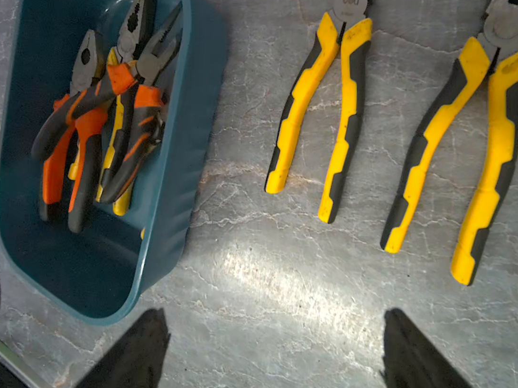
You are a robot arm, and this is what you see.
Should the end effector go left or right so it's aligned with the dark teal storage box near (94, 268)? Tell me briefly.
I'd say left.
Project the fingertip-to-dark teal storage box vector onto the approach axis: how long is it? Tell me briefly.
Something like 14.2 cm.
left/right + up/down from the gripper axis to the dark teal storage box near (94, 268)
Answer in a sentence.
It's 15.4 cm to the left and 12.3 cm down in the gripper's frame.
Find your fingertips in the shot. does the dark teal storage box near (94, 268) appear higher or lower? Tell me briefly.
The dark teal storage box near (94, 268) is higher in the shot.
